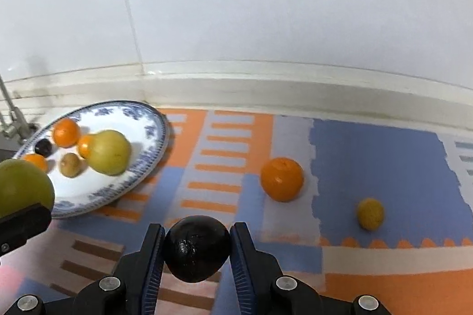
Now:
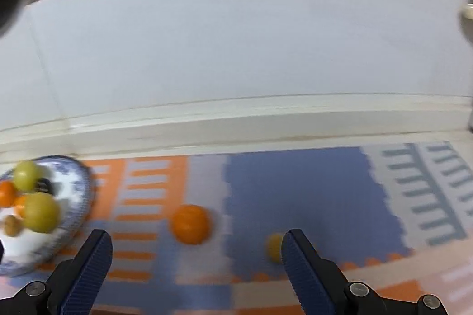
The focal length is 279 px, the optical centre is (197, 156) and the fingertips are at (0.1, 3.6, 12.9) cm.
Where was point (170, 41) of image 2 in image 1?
out of view
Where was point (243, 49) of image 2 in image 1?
[338, 16]
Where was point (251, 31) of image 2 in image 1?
[347, 0]
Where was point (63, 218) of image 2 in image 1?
[133, 161]
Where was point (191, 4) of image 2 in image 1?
out of view
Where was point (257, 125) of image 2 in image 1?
[343, 95]
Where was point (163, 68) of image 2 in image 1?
[258, 22]
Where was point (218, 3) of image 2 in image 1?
out of view
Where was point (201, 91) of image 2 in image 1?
[292, 52]
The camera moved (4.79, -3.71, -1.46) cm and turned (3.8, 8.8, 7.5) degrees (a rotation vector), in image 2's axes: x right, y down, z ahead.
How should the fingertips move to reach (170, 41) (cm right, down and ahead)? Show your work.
In image 1: out of view, so can't triangulate
Depth by eye ≈ 32.0 cm
Right of the camera ≈ -3.3 cm
Down from the camera ≈ -14.0 cm
From the fingertips = (right, down, depth) - fingertips = (-3.3, -14.0, 32.0) - (0.1, 3.6, 12.9) = (-3.4, -17.6, 19.1) cm
Between the fingers? no
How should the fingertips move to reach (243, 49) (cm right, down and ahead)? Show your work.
In image 1: (338, 16)
Lens distortion: too large to triangulate
Depth by eye ≈ 32.1 cm
Right of the camera ≈ 5.6 cm
Down from the camera ≈ -13.1 cm
From the fingertips = (right, down, depth) - fingertips = (5.6, -13.1, 32.1) - (0.1, 3.6, 12.9) = (5.5, -16.7, 19.2) cm
Between the fingers? no
